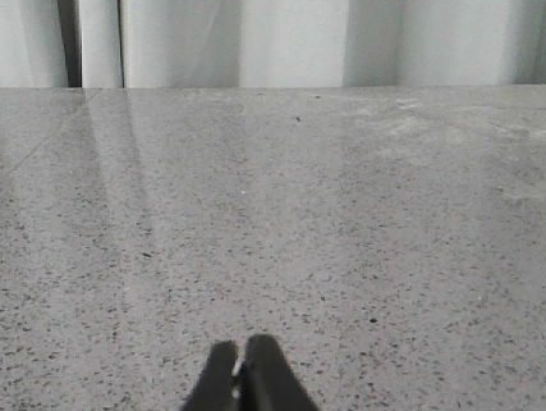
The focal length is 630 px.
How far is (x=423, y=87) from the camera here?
25.68 inches

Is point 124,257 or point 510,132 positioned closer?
point 124,257

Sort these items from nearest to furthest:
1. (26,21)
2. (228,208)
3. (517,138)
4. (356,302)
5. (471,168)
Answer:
1. (356,302)
2. (228,208)
3. (471,168)
4. (517,138)
5. (26,21)

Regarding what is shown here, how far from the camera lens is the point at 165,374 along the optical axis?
24.5 centimetres

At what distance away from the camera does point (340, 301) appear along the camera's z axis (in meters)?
0.293

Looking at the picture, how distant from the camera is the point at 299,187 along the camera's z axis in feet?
1.369

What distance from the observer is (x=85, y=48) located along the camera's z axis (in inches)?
25.32

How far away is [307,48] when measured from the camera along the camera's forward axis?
64.6cm

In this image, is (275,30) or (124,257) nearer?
(124,257)

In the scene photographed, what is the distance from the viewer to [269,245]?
343 mm

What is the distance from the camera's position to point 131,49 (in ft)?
2.107

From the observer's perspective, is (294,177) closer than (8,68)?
Yes

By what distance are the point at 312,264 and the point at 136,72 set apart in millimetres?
403

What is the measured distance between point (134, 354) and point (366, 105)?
0.398 m

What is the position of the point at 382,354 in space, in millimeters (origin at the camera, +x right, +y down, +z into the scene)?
(45, 60, 258)

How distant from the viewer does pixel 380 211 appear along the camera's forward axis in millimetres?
382

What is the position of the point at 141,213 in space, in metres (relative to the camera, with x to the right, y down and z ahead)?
(-0.080, 0.005, 0.380)

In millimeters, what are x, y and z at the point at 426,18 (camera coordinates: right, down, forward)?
(153, -187, 645)

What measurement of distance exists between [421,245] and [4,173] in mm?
290

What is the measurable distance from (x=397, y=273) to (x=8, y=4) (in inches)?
19.93

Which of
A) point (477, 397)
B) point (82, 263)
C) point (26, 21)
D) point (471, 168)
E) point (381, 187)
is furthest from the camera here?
point (26, 21)

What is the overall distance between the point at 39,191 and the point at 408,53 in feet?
1.360

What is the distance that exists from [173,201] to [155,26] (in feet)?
0.992
